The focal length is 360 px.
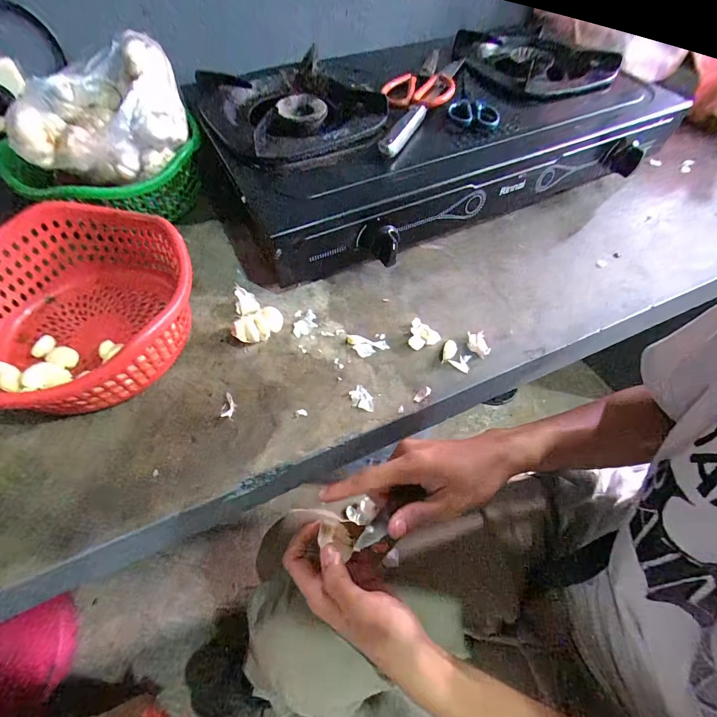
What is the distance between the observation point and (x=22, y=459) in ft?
1.05

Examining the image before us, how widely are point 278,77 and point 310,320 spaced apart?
0.36 meters

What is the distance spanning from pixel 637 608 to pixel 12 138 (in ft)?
2.47

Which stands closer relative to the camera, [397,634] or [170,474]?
[397,634]

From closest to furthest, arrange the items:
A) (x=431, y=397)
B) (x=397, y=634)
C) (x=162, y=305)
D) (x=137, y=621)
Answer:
(x=397, y=634)
(x=431, y=397)
(x=162, y=305)
(x=137, y=621)

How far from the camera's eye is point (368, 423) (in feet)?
1.16

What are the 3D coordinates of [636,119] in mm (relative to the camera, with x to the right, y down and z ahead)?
(385, -329, 500)

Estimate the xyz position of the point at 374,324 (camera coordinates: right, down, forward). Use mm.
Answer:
(19, -38, 412)

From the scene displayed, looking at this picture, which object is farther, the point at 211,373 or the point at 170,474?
the point at 211,373

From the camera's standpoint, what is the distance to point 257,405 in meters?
0.36

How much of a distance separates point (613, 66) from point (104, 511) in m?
0.88

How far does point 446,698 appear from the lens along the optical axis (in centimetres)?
27.5

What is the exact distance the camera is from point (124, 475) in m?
0.32

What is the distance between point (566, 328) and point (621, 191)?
12.00 inches

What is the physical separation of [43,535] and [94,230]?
303 mm

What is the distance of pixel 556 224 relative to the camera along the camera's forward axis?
530 millimetres

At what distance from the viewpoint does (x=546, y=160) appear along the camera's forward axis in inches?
18.17

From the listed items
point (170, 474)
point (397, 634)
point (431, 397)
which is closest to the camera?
point (397, 634)

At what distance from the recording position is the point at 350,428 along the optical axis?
0.35 m

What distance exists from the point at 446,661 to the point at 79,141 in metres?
0.62

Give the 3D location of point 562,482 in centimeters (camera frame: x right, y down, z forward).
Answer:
(25.8, 15.6, 45.6)

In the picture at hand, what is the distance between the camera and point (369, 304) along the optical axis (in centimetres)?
42.9

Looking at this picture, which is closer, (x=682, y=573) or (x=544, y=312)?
(x=682, y=573)
